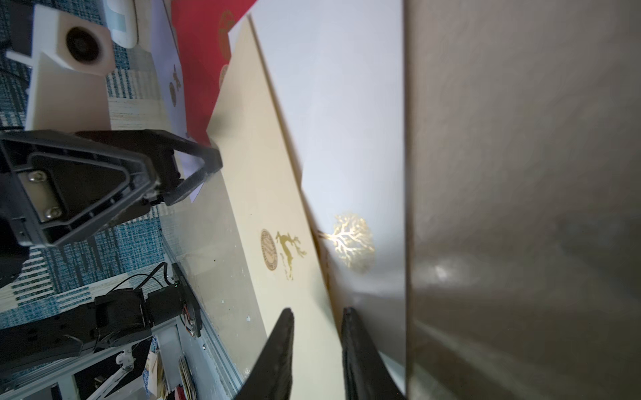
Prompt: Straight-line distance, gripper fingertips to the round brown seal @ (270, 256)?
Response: It's 6.7 centimetres.

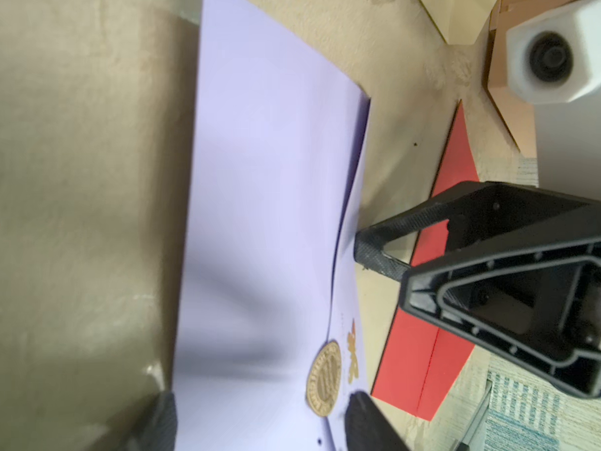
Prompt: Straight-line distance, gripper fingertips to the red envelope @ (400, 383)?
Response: It's 18.3 centimetres.

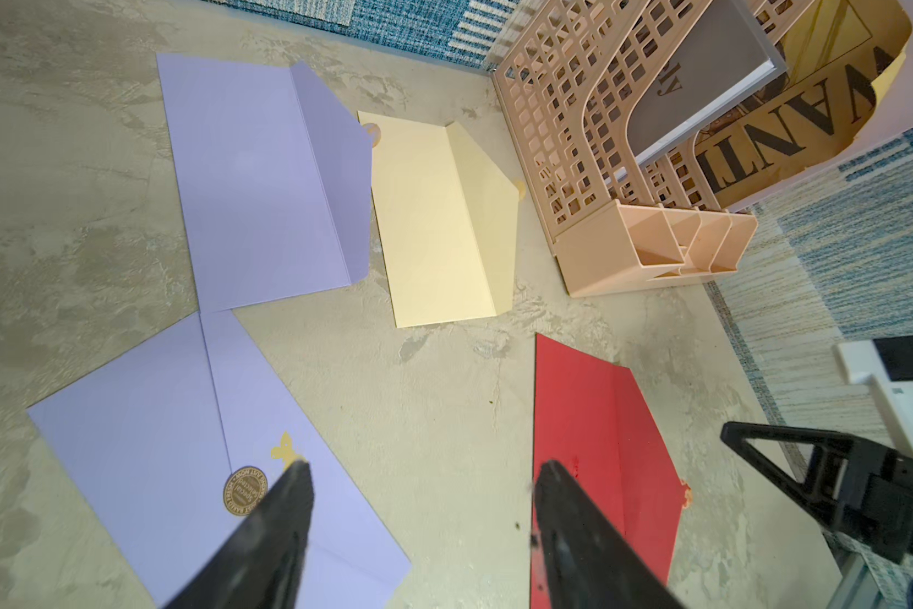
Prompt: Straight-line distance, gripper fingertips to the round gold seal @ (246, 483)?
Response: It's 18.9 centimetres.

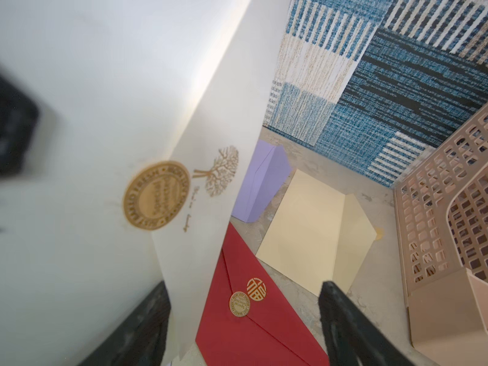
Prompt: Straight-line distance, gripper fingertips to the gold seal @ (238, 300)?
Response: It's 17.5 centimetres.

